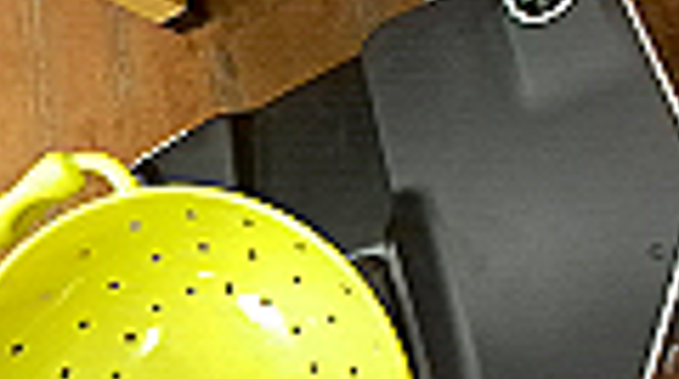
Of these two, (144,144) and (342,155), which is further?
(144,144)

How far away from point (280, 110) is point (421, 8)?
22.0 cm

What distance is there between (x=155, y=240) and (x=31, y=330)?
0.048 metres

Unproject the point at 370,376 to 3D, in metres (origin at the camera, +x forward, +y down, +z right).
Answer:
(0.155, 0.057, 0.009)

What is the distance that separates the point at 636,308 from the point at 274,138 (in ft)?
1.377

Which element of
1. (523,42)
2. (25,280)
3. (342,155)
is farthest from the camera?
(342,155)

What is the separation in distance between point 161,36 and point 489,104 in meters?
0.857

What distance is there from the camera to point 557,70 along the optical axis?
0.433m

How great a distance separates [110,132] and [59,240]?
109.1cm

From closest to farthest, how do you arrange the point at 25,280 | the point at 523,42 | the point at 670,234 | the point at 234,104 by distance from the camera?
the point at 25,280 < the point at 670,234 < the point at 523,42 < the point at 234,104

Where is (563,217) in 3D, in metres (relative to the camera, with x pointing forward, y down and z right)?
(0.409, 0.023, 0.177)

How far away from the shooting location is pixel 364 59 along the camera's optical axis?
527 millimetres

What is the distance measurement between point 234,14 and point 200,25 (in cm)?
8.8

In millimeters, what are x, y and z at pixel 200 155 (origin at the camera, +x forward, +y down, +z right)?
(637, -43, -174)

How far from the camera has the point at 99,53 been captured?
46.79 inches

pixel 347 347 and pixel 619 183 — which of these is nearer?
pixel 347 347

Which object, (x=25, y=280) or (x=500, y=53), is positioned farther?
(x=500, y=53)

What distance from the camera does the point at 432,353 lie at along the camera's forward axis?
15.81 inches

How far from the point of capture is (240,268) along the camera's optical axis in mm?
163

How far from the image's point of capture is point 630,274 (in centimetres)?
37.6

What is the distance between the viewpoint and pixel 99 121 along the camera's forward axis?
45.75 inches

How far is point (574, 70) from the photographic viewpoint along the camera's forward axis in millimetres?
427

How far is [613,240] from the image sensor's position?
15.25 inches
